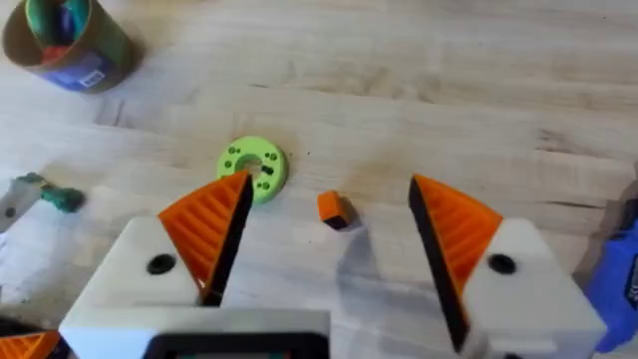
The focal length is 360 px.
the green vegetable at column 55, row 195 distance to camera: 49.6 cm.
the spot at pixel column 437, row 158 distance to camera: 43.5 cm.
the spot at pixel column 337, row 221 distance to camera: 38.0 cm.
the spot at pixel column 303, row 288 distance to camera: 42.3 cm.
